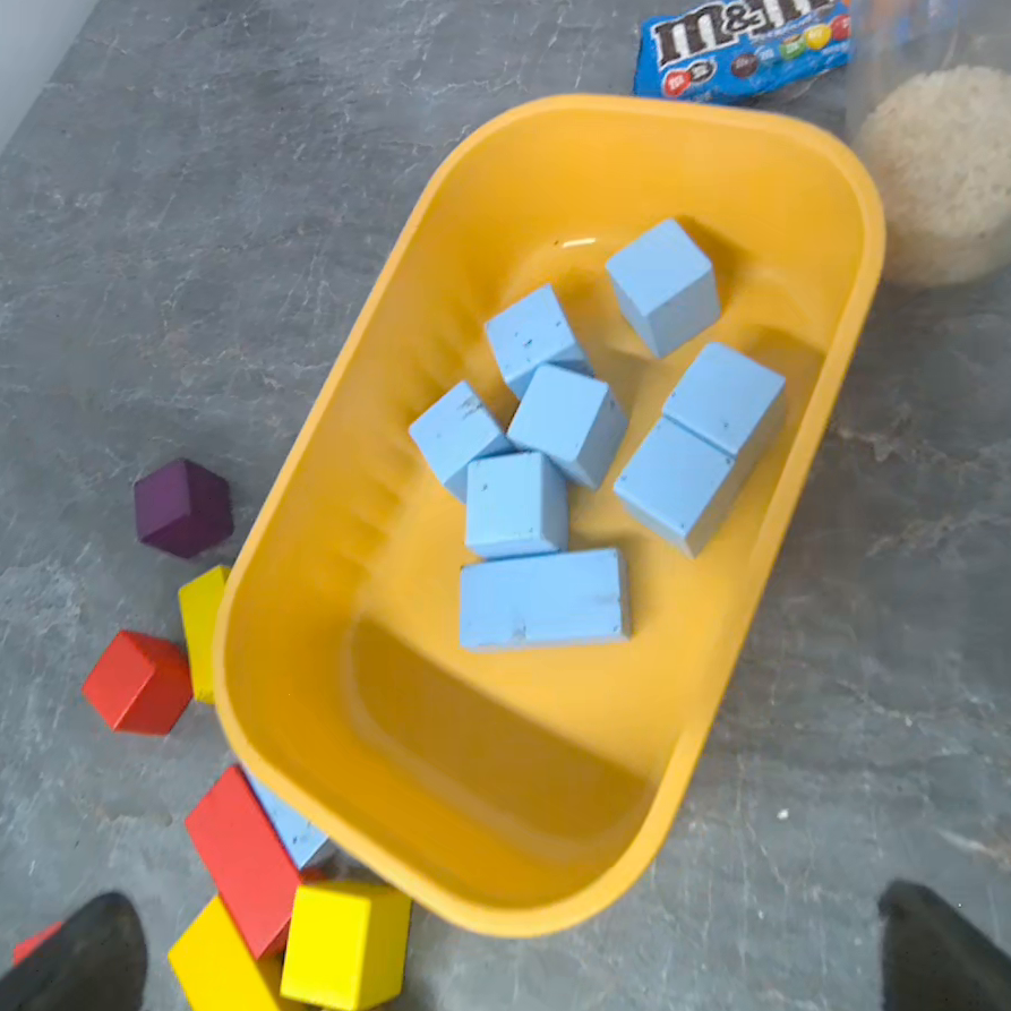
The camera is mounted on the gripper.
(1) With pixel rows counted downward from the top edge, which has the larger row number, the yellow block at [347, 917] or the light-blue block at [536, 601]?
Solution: The yellow block.
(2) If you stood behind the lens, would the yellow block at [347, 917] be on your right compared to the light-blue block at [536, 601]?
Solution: No.
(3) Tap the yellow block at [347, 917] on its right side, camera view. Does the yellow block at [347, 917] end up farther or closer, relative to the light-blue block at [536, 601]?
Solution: Farther.
